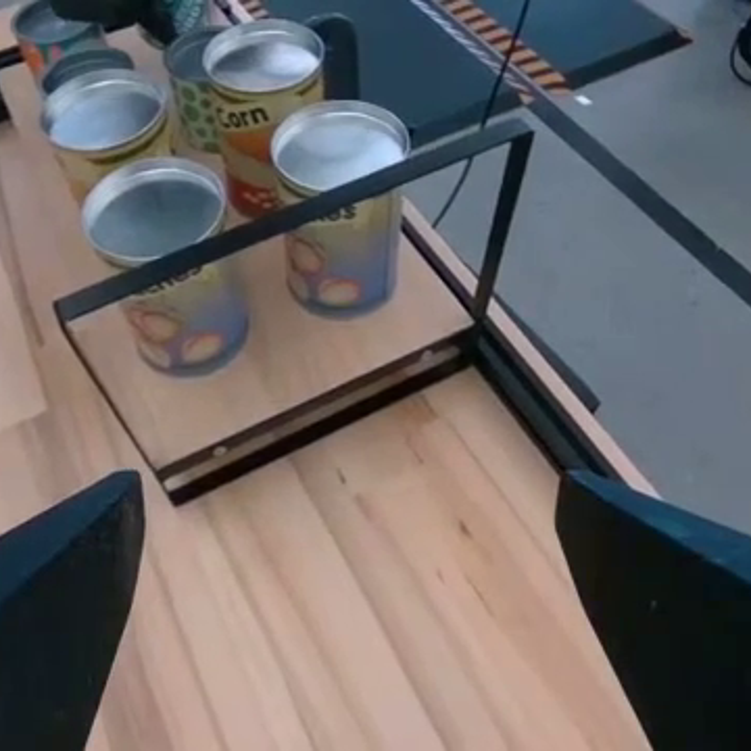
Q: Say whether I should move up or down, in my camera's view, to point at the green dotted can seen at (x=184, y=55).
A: Up, in the camera frame.
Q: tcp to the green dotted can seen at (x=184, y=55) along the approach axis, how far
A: About 36.5 cm along the axis.
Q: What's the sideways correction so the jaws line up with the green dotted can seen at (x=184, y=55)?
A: Around 7.9 cm to the left.
